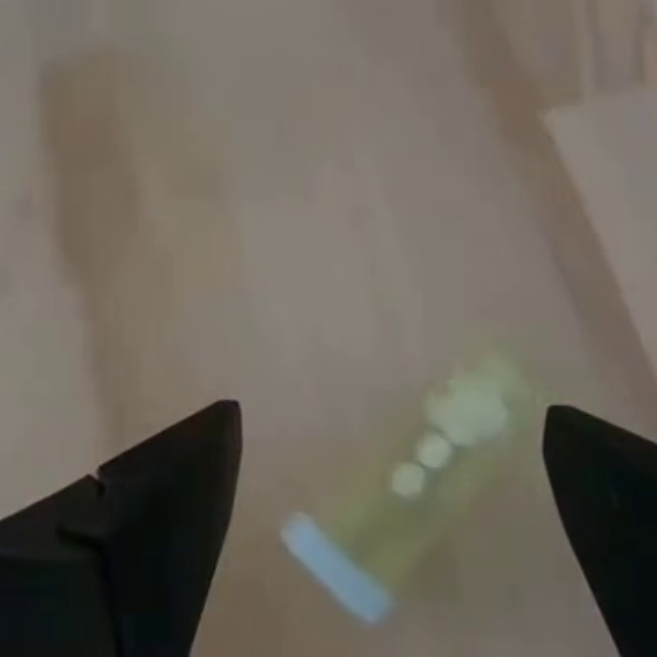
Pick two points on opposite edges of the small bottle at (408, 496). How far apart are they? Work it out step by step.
Actual size ≈ 7.0 cm
Opposite edges: (322, 583), (526, 379)
Size in pixels = √((526 − 322)² + (583 − 379)²) = 288 px
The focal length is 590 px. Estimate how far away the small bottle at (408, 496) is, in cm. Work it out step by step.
Distance from the camera = focal length × actual size ÷ size in pixels = 590 × 7.0 ÷ 288 = 14.3 cm
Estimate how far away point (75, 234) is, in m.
0.16
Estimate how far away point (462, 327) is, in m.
0.15
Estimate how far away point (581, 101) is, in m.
0.17
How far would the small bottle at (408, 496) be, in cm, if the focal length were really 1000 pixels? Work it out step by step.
Distance from the camera = focal length × actual size ÷ size in pixels = 1000 × 7.0 ÷ 288 = 24.3 cm
